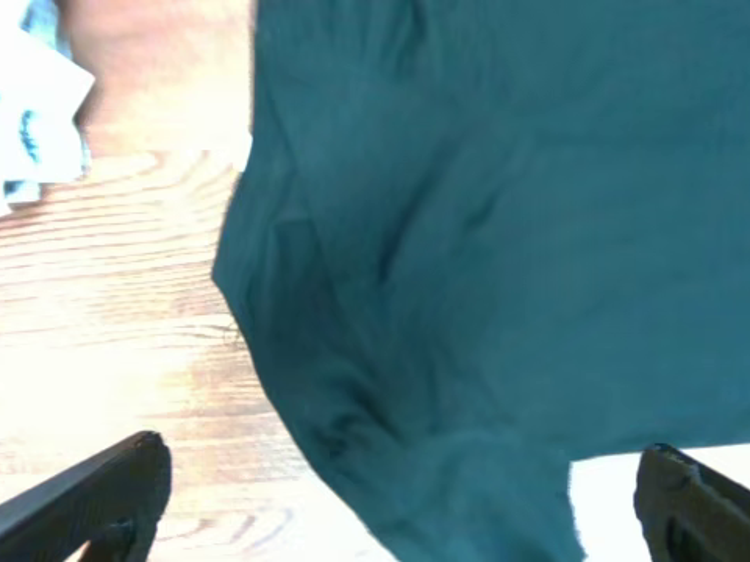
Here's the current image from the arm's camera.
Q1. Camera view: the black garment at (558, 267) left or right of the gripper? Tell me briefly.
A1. Right, I think.

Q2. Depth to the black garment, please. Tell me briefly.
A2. Depth: 36.5 cm.

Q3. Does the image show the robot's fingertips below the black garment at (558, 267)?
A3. Yes.

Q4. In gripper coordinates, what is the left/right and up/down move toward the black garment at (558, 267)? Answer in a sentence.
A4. It's 11.0 cm right and 7.9 cm down in the gripper's frame.

